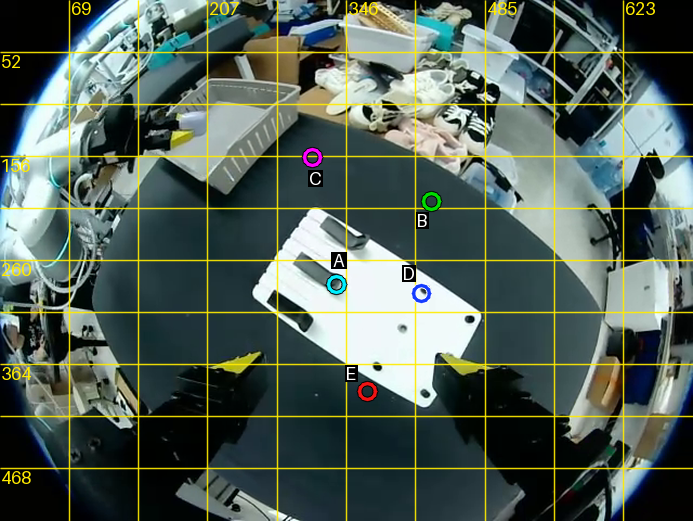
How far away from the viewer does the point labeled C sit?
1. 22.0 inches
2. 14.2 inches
2
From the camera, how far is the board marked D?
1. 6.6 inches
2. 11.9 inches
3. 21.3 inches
2
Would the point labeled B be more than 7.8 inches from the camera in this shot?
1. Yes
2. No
1
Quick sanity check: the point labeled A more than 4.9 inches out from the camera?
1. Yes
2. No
1
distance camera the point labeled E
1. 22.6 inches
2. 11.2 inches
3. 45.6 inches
2
